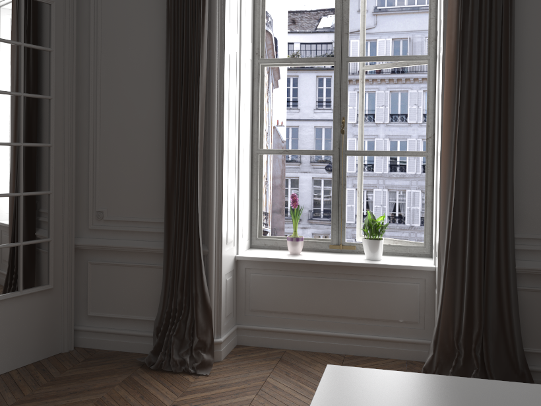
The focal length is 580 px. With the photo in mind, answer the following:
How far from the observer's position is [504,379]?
3.60m

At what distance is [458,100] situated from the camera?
140 inches

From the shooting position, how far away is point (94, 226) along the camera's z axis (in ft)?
14.4

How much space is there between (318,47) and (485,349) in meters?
4.82

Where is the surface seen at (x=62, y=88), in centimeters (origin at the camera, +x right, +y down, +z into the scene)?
(-149, -82, 418)

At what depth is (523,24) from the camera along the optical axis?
3574mm

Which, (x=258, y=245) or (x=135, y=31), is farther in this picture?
(x=258, y=245)

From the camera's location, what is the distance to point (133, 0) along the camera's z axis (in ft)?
13.8

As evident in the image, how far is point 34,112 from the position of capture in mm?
3997

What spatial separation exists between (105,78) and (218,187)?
1.19 meters

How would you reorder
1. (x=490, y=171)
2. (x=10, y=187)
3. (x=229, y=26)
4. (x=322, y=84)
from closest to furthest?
(x=490, y=171) < (x=10, y=187) < (x=229, y=26) < (x=322, y=84)

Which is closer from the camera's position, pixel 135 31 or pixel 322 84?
pixel 135 31

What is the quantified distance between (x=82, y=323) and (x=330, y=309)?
1.87 m

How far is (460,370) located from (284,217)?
13.7 ft

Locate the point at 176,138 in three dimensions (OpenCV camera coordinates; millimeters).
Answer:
(-663, -458, 4113)

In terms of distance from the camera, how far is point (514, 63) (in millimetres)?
3565

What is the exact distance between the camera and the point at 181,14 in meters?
4.02

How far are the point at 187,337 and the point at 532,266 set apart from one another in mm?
2318

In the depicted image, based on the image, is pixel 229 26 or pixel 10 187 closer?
pixel 10 187

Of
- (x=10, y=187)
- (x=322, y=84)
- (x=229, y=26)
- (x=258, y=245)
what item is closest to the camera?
(x=10, y=187)

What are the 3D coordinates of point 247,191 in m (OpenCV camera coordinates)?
(-0.19, -0.09, 4.67)

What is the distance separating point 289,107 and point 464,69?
4.03 meters

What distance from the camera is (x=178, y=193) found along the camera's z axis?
413 centimetres
